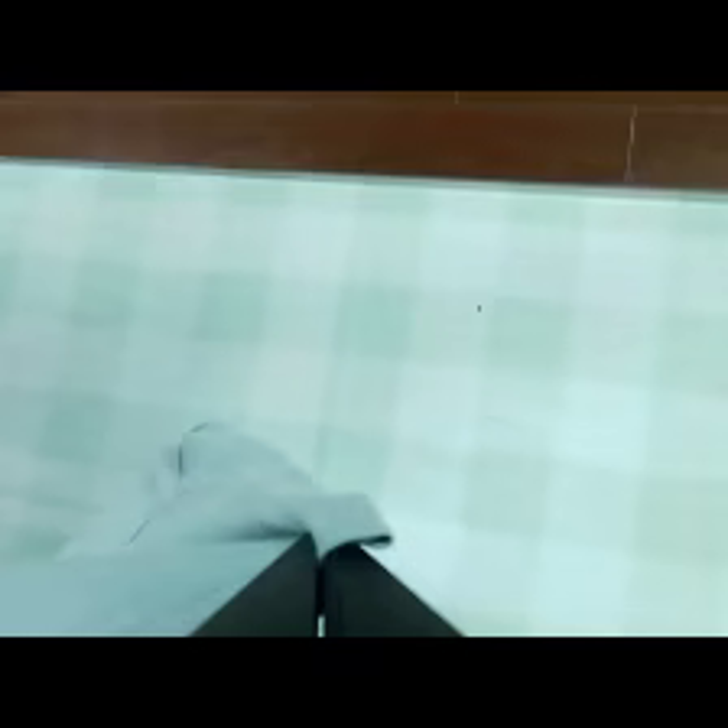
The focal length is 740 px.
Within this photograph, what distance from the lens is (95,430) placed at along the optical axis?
0.407 meters

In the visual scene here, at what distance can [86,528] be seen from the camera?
1.300 ft

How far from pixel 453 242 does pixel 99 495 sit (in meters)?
0.229

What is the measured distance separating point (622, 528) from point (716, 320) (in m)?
0.106

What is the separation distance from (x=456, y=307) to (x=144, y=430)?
0.579 ft

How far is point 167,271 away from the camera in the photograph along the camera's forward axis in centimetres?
41.1

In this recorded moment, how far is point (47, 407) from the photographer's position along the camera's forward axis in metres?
0.416

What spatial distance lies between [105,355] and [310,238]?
0.130 metres

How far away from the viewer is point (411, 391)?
1.222 ft

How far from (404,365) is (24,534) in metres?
0.225

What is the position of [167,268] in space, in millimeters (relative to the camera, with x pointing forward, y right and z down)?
(411, -82, -76)

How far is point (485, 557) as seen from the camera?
35.3 centimetres

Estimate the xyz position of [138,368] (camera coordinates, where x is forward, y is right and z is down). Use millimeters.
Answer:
(407, -97, -20)

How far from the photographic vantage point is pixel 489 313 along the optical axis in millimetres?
369

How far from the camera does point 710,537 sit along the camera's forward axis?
33.4 centimetres

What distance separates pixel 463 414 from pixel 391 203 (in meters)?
0.117

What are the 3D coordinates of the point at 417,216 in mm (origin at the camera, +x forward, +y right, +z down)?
(384, 52, -98)

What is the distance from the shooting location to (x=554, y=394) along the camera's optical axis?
1.172 feet
